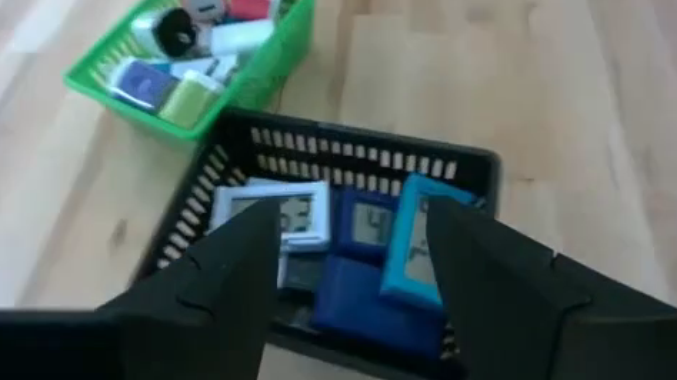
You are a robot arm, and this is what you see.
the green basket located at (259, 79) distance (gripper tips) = 7.8 inches
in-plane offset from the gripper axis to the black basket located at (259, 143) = left: 1.7 inches; down: 1.7 inches
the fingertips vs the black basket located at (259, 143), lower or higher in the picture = lower
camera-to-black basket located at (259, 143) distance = 10.7 inches
